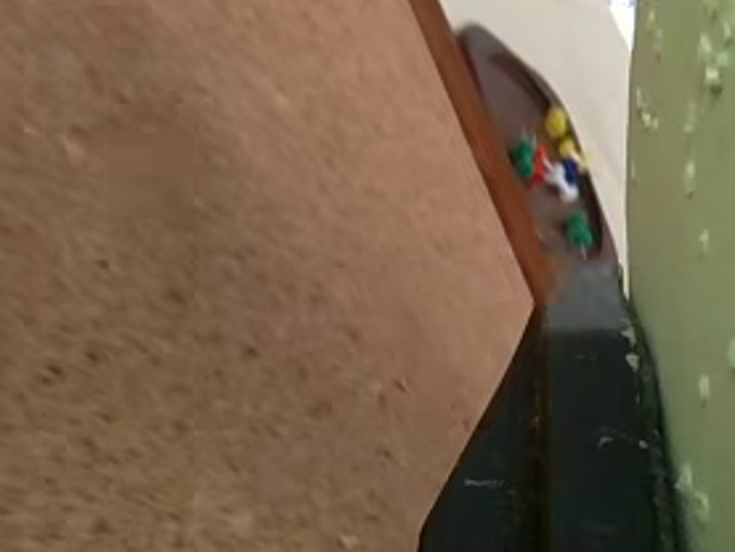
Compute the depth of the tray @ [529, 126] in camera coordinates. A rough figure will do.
38 cm
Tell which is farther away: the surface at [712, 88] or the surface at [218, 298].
the surface at [218, 298]
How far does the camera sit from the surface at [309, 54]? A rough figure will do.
25 cm
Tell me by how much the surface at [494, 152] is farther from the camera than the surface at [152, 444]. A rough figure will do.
17 cm
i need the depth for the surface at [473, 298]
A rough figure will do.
27 cm
